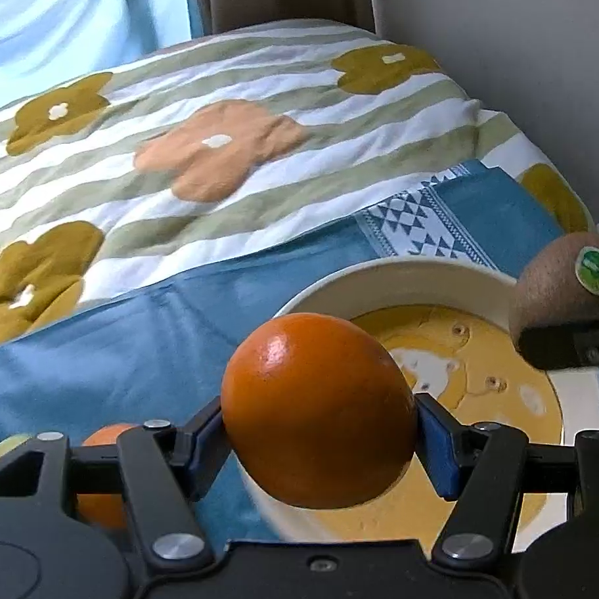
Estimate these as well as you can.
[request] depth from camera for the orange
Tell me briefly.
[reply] 112mm.
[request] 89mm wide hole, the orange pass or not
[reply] Yes
